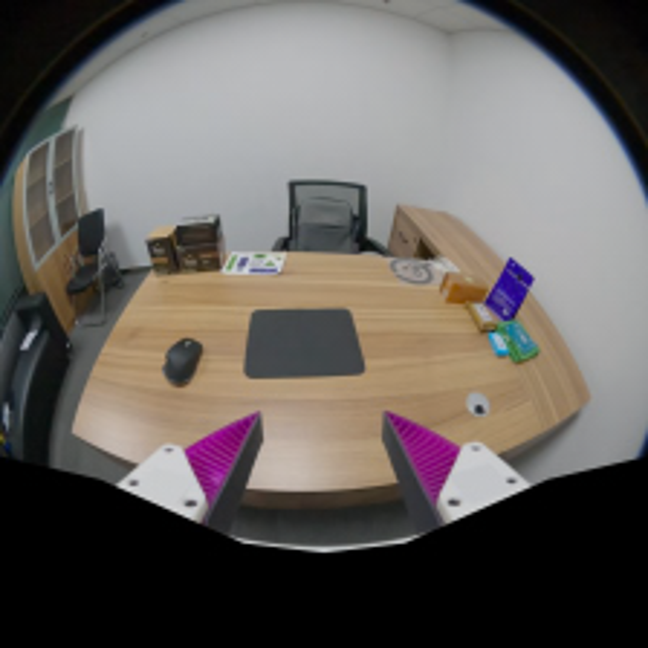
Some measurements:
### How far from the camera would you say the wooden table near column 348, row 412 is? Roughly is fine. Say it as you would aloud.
Forty-six centimetres

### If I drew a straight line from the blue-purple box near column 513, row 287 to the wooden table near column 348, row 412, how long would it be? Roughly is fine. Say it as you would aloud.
Sixty-seven centimetres

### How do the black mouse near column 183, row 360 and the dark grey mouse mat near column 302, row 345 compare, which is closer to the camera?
The black mouse

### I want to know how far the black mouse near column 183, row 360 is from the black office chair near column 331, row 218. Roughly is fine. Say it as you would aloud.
Ninety-nine centimetres

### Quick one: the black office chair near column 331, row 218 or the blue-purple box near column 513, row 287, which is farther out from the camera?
The black office chair

